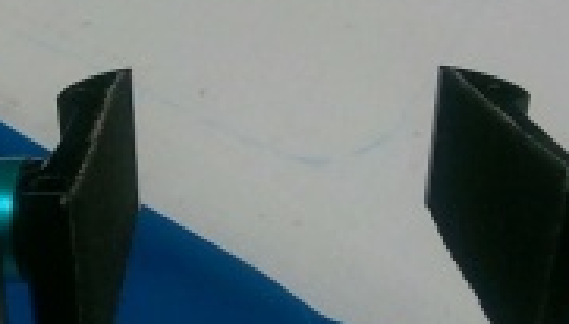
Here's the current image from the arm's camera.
need distance the point at x=306, y=193 to the point at x=372, y=102
(Unit: cm)
About 5.4 centimeters
Compute the depth of the point at x=117, y=158 in camera coordinates. (Unit: cm)
About 10.0 centimeters
Are the camera and the point at x=36, y=165 separated by more than 10 centimeters?
No
how far away is the point at x=372, y=102 from the camera in this shot
(Unit: cm)
About 27.5 centimeters
Estimate depth: the point at x=86, y=171. (Unit: cm)
About 8.1 centimeters
The point at x=20, y=26 closer than the point at x=306, y=193?
No
is the point at x=526, y=275 further away than 6 centimeters from cam
Yes
